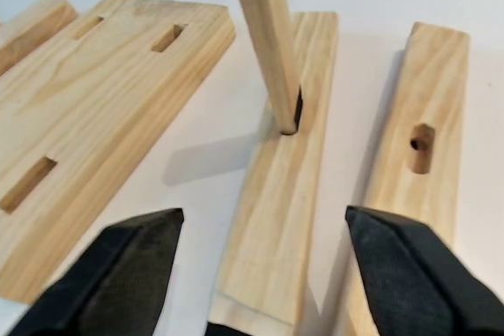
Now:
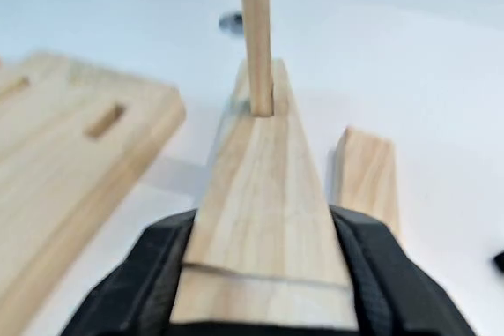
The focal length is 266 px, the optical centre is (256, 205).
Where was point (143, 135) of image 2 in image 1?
[199, 47]
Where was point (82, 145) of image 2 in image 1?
[149, 57]
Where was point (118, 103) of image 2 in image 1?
[176, 25]
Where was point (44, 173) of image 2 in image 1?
[121, 82]
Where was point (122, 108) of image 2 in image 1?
[180, 29]
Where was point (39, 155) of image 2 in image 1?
[116, 70]
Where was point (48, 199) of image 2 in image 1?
[126, 100]
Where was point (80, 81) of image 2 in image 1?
[144, 12]
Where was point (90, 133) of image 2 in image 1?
[155, 49]
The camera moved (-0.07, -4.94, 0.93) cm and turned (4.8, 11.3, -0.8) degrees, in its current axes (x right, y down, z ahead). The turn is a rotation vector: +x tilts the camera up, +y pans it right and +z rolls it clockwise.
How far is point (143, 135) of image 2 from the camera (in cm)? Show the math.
Same point in image 1: (199, 47)
Lens distortion: small
Without the rotation = (199, 47) rotated by (-4.8, -11.3, 0.8) degrees = (147, 66)
Shift in y = 66 - 135 = -69 px
Pixels from centre = 66 - 205 = -139 px
Depth = (focal length * move down - pixels from centre * move ahead) / shift = (266 * (-4.94) - (-139) * 0.93) / (-69) = (-1314.04 - (-129.27)) / (-69) = -1184.77 / (-69) = 17.2 cm
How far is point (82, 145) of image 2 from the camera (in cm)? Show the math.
Same point in image 1: (149, 57)
Lens distortion: small
Without the rotation = (149, 57) rotated by (-4.8, -11.3, 0.8) degrees = (91, 70)
Shift in y = 70 - 145 = -75 px
Pixels from centre = 70 - 205 = -135 px
Depth = (focal length * move down - pixels from centre * move ahead) / shift = (266 * (-4.94) - (-135) * 0.93) / (-75) = (-1314.04 - (-125.55)) / (-75) = -1188.49 / (-75) = 15.8 cm
